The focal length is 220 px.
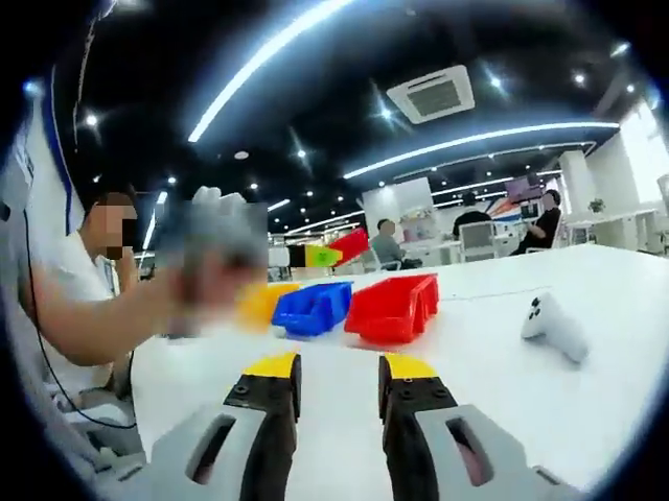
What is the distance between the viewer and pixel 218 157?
282.8 centimetres

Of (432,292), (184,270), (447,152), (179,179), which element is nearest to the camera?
(184,270)

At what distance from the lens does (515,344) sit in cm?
19.2

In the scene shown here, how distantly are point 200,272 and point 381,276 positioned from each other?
926 millimetres

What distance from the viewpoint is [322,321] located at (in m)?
0.400

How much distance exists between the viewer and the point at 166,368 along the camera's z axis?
0.253 m

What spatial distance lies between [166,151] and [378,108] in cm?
302.1

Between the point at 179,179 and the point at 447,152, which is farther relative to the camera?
the point at 447,152

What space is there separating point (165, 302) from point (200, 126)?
2676 mm

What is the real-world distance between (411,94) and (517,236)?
2239mm

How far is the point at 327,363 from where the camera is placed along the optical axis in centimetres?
27.9

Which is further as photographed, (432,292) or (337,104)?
(337,104)

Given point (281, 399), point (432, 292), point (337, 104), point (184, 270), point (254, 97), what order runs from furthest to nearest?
point (337, 104), point (254, 97), point (432, 292), point (184, 270), point (281, 399)

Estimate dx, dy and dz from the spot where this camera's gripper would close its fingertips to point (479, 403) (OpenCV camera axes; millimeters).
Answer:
(112, 78, 2)

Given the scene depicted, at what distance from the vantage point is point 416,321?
12.39 inches

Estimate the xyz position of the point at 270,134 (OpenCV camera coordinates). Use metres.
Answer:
(-0.955, -1.636, 2.649)

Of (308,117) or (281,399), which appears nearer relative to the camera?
(281,399)

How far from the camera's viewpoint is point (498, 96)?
6.037 feet

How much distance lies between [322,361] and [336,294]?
174 mm

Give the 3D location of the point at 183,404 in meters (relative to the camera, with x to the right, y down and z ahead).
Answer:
(-0.189, 0.186, 0.167)

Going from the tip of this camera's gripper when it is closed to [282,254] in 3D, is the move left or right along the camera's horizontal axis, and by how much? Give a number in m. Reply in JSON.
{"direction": "left", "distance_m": 0.073}

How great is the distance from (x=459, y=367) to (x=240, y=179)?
4.326 metres

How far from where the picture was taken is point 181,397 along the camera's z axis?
7.13 inches

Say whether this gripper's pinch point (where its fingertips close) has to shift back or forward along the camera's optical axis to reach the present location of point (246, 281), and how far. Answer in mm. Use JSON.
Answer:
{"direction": "forward", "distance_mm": 107}

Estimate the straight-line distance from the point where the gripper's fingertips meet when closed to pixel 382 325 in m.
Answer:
0.190

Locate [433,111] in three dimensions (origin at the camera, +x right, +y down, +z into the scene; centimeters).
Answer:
(115.5, -172.7, 212.5)

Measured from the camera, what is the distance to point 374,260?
3078 millimetres
